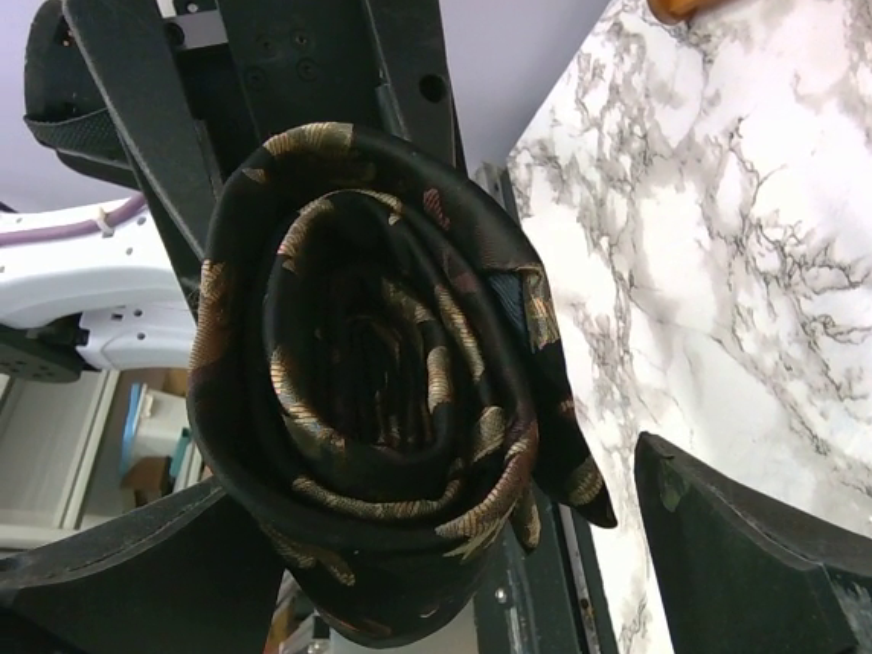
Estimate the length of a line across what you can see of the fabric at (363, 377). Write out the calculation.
Physical span ≈ 6.5 cm
Endpoints: (212, 467), (543, 272)
Apparent span = √((543 - 212)² + (467 - 272)²) = 384 px
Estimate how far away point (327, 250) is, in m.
0.123
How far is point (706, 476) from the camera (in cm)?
10.9
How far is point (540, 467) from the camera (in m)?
0.126
